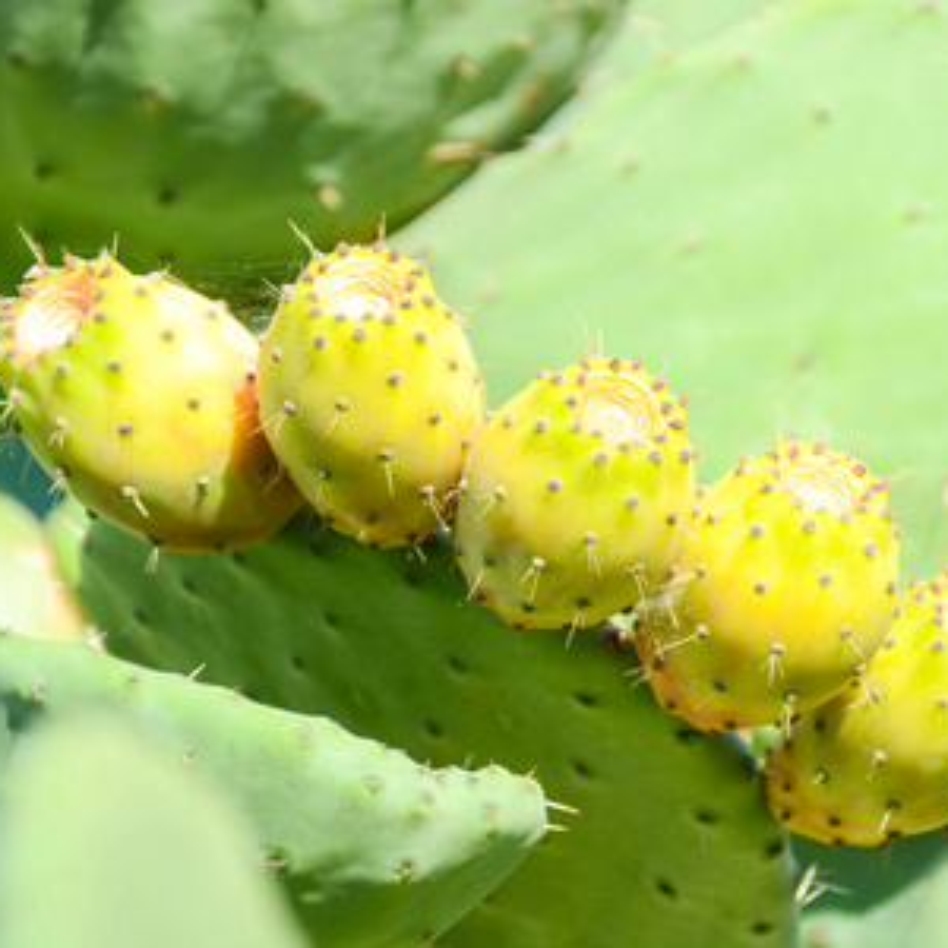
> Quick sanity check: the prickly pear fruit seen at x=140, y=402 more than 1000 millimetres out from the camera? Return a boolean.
false
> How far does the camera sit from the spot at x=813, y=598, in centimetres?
55.1
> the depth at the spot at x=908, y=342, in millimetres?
648
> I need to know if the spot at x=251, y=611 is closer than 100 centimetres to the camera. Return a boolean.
true
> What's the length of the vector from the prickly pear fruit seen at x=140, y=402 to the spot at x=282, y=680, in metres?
0.096
